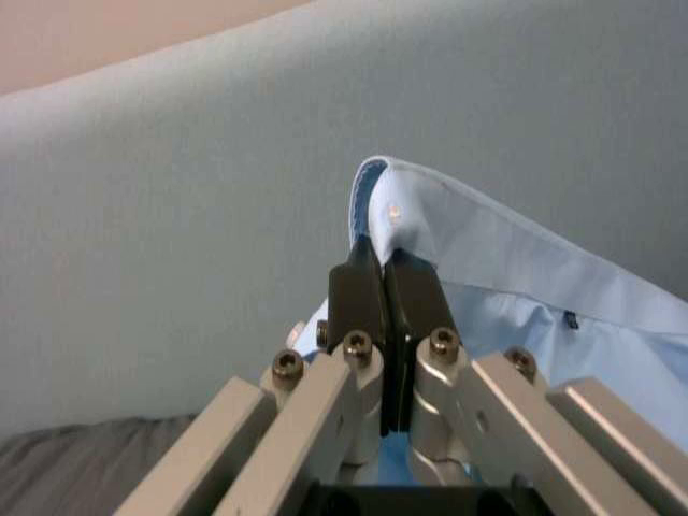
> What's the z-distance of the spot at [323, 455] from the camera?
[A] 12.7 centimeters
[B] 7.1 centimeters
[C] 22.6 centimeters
[B] 7.1 centimeters
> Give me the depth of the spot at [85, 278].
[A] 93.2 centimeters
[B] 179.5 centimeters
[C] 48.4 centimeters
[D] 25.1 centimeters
[C] 48.4 centimeters
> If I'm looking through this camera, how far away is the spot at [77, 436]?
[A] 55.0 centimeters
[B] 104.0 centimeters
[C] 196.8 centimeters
[A] 55.0 centimeters
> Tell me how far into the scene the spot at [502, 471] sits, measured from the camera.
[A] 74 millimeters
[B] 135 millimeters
[A] 74 millimeters
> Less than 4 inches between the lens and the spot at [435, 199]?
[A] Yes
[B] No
[B] No
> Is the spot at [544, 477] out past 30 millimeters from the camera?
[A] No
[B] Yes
[B] Yes
